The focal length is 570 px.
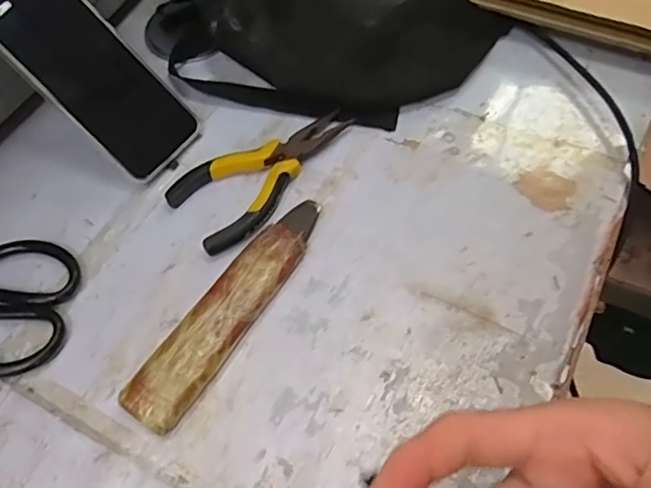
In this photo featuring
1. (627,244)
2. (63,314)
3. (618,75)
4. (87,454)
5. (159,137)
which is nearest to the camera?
(87,454)

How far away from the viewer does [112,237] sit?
42.5 cm

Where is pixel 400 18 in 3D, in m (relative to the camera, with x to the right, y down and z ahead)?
(0.060, -0.183, 0.469)

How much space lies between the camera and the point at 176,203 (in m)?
0.433

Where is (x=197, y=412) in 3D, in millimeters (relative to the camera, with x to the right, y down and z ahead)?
(-82, 108, 362)

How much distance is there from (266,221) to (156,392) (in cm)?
14.5

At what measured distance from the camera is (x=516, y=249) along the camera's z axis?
42.4cm

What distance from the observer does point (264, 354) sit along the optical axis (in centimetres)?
38.3

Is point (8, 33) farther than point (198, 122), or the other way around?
point (198, 122)

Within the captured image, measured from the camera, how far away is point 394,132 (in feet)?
1.540

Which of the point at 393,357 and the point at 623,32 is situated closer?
the point at 393,357

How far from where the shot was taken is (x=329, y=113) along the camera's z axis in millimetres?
470

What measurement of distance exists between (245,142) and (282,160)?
0.154ft

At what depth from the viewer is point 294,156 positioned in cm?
44.5

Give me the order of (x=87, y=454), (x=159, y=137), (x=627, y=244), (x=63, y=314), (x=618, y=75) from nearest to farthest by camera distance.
1. (x=87, y=454)
2. (x=63, y=314)
3. (x=159, y=137)
4. (x=618, y=75)
5. (x=627, y=244)

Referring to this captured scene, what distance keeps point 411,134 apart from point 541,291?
0.159 meters

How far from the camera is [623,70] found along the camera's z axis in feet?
1.645

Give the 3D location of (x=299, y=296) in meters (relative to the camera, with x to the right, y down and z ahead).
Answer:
(-0.018, 0.037, 0.401)

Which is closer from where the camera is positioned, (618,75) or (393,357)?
(393,357)

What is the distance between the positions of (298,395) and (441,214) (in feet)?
0.568

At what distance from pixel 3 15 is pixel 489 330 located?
40.3cm

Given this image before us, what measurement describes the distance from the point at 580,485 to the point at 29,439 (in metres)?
0.314

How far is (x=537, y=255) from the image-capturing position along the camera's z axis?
41.9 cm
